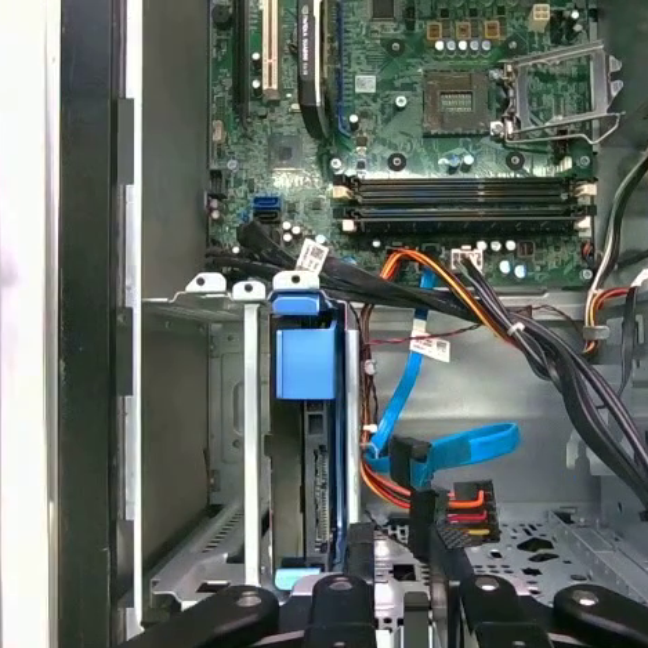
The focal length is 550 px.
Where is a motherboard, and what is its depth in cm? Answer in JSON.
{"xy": [379, 125], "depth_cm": 34.9}
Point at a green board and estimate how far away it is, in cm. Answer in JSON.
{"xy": [386, 62], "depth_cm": 35.0}
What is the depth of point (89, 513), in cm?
18.9
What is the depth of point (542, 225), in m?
0.33
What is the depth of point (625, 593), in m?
0.24
